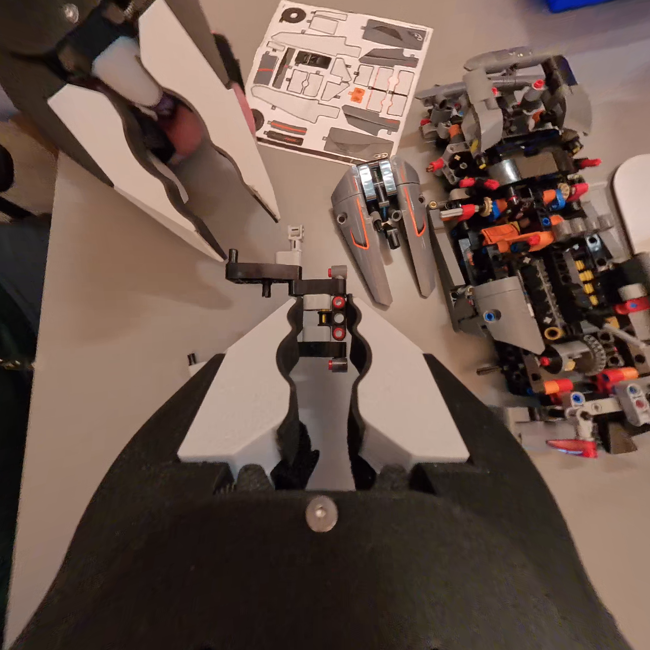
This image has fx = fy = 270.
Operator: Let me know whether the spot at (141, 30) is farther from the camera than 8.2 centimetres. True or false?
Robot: true
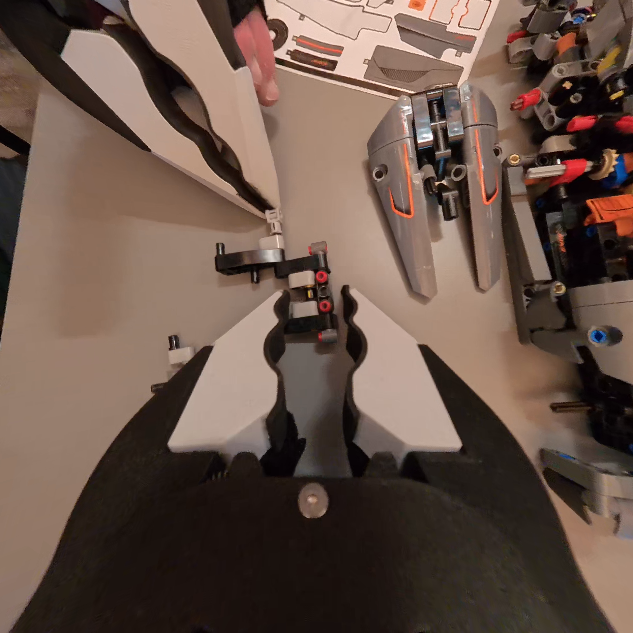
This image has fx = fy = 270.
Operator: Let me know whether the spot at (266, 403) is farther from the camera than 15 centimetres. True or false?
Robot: false
